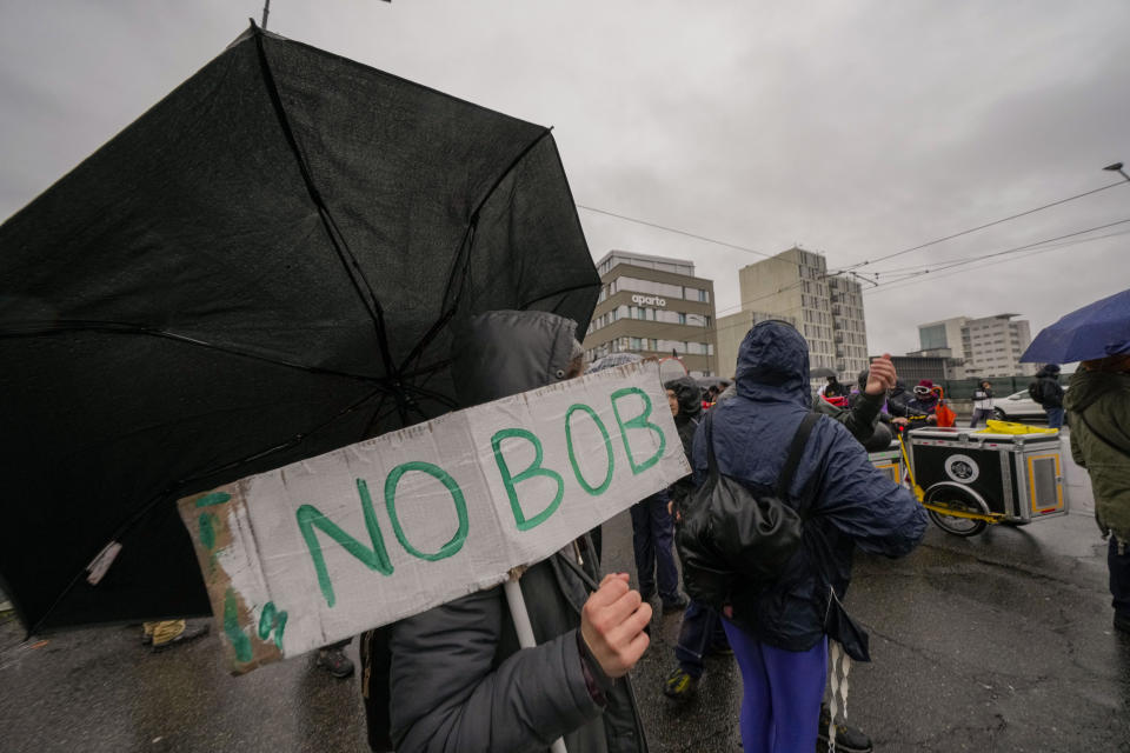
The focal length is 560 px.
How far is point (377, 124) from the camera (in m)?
0.921
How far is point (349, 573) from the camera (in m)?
0.816
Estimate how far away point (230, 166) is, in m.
0.839
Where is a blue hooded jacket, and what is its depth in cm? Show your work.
Location: (813, 491)
Edge pixels: (759, 324), (823, 634)
Apparent size = √((823 − 759)² + (634 − 324)²) = 317 px
Real size ≈ 81.7 cm
Depth = focal length × real size ÷ apparent size = 560 × 81.7 ÷ 317 = 144.3 cm
